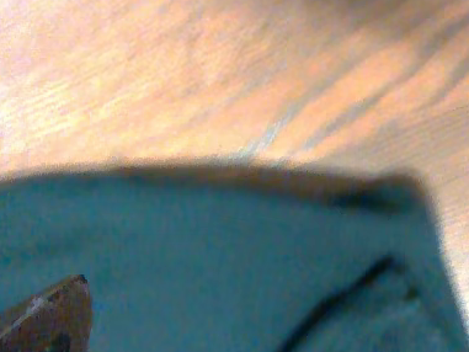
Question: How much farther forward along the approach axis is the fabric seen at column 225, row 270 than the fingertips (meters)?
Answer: Looks like 0.137 metres.

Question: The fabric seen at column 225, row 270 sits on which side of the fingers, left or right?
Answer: For the fabric seen at column 225, row 270, it's left.

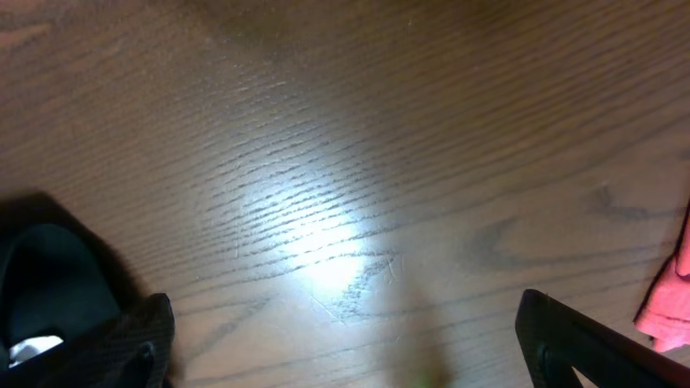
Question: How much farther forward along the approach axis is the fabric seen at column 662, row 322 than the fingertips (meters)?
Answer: Looks like 0.113 metres.

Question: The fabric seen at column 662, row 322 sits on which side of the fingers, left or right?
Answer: For the fabric seen at column 662, row 322, it's right.

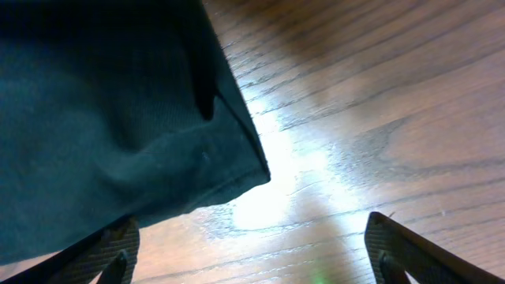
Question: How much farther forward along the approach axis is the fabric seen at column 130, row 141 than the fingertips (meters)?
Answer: Looks like 0.045 metres.

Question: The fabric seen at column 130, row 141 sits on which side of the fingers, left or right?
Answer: For the fabric seen at column 130, row 141, it's left.

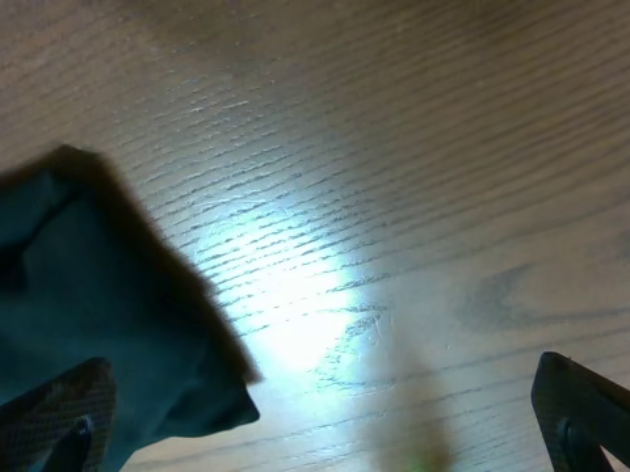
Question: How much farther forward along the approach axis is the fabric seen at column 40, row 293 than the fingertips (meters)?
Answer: Looks like 0.097 metres.

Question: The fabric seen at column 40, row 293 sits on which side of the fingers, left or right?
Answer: For the fabric seen at column 40, row 293, it's left.

